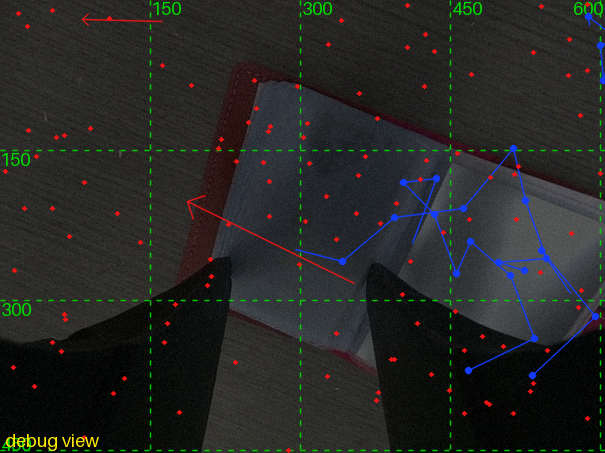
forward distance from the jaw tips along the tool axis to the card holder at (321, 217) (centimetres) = 1.3
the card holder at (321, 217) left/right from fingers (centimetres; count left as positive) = -1.0
